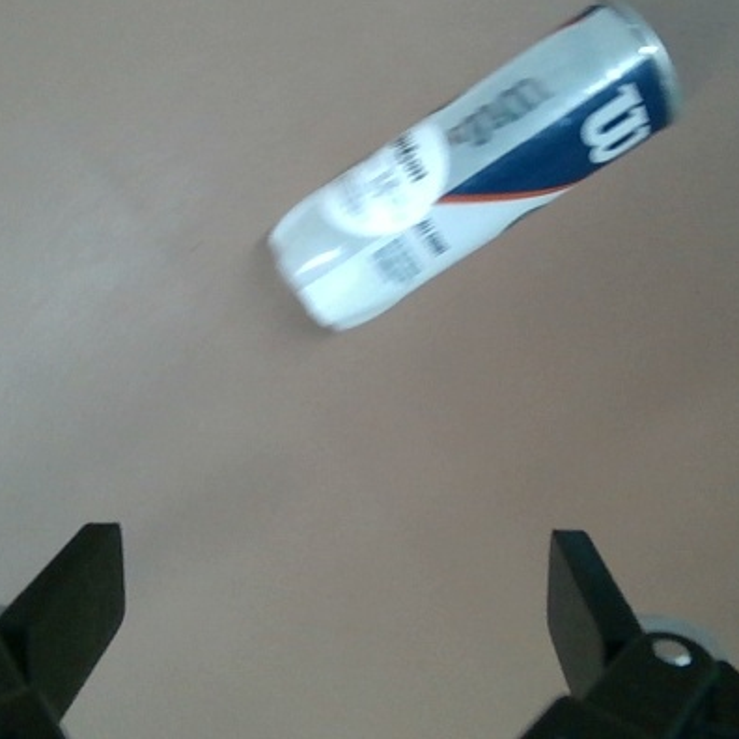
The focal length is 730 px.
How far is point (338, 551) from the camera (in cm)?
48.8
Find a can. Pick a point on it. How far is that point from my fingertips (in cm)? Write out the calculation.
Where the fingertips would meet: at (337, 572), depth ≈ 16.4 cm
Can: at (590, 90), depth ≈ 34.5 cm
Forward = object depth - fingertip depth = 34.5 - 16.4 = 18.1 cm
Right of the fingertips ≈ 11.0 cm
Down from the fingertips ≈ -16.2 cm
Total distance = √(forward² + right² + down²) = √(18.1² + 11.0² + (-16.2)²) = 26.7 cm
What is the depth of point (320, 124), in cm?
41.6
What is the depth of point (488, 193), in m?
0.36
